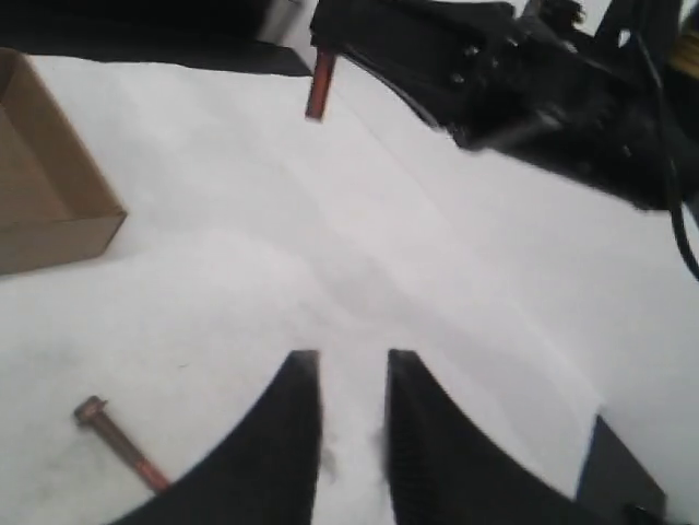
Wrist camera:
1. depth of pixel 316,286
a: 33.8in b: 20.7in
b
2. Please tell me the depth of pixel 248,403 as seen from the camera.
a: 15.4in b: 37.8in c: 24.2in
a
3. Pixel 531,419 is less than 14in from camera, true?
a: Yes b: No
b
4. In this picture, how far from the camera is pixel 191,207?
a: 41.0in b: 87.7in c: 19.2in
c
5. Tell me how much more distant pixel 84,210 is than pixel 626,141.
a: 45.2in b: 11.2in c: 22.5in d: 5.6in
d
